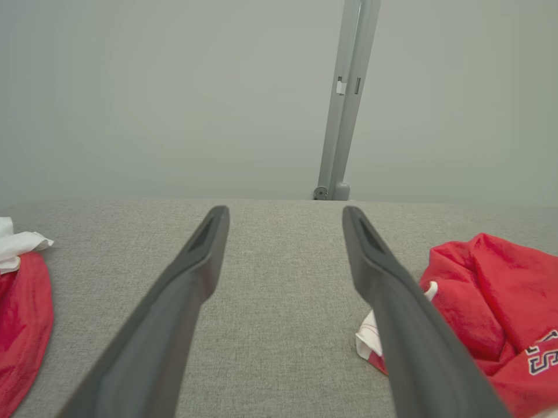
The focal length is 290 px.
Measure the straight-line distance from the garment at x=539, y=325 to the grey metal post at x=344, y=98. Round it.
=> 55 cm
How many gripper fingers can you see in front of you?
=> You can see two gripper fingers.
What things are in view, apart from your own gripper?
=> Red and white fabric items, a grey textured surface, a metal post and a pale wall or panel.
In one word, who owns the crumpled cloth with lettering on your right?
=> Unknown
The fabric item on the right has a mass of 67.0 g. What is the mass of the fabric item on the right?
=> 67.0 g
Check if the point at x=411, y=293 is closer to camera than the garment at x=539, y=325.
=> Yes
